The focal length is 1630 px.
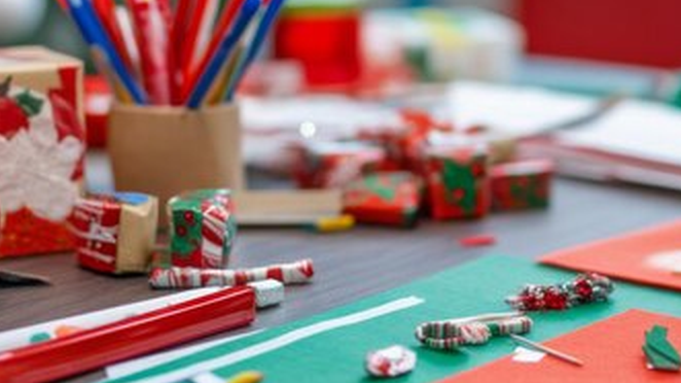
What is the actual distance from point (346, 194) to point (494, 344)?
14.9 inches

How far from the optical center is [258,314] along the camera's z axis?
107cm

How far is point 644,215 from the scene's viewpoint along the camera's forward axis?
4.66 feet

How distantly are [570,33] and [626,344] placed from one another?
8.52ft

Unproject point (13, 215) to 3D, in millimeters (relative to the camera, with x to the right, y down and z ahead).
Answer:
(-243, 18, 1209)

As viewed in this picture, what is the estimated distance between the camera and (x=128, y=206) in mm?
1170

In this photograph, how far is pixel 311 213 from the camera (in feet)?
4.45

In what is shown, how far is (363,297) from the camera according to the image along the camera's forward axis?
1120 mm

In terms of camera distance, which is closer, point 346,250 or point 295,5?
point 346,250

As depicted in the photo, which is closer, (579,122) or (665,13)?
(579,122)

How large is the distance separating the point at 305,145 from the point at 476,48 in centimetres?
62

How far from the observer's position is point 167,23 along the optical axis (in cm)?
135

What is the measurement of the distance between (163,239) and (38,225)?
3.8 inches

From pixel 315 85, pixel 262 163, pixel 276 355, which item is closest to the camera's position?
pixel 276 355

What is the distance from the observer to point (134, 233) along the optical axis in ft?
3.82

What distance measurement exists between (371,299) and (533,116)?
2.27 feet

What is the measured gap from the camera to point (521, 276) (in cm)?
118

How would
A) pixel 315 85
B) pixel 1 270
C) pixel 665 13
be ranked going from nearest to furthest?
pixel 1 270, pixel 315 85, pixel 665 13

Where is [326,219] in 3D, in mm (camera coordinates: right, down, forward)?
(-12, 23, 1340)

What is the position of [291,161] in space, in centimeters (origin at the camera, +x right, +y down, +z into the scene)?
(-5, -3, 152)

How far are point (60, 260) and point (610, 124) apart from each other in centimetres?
71

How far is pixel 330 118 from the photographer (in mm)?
1713
